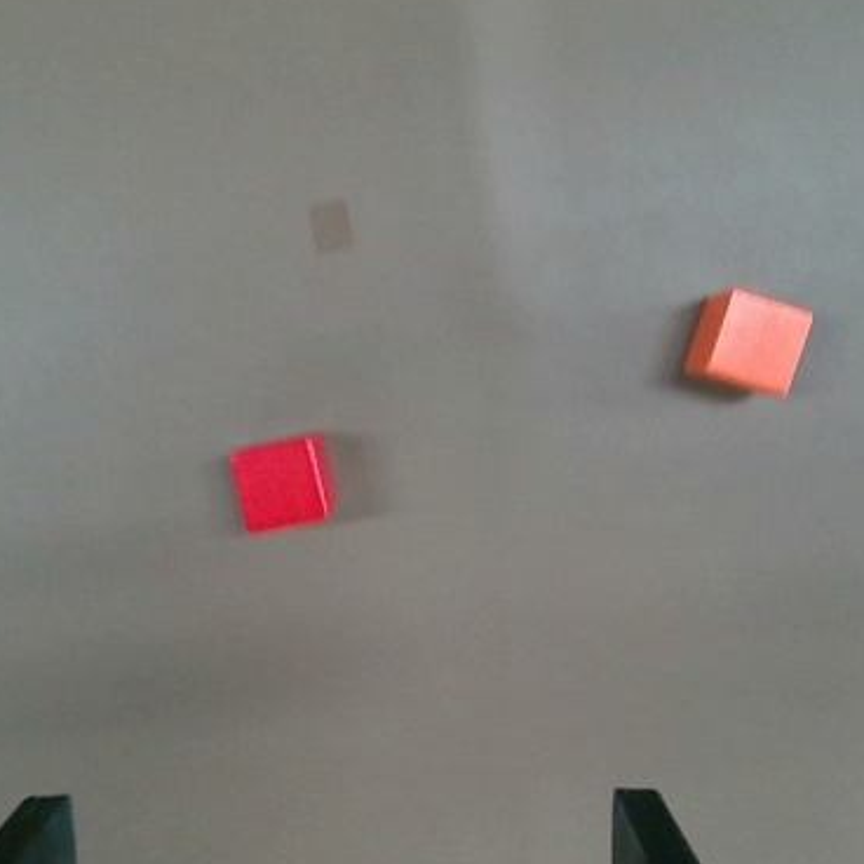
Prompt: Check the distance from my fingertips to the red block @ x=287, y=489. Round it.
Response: 0.38 meters

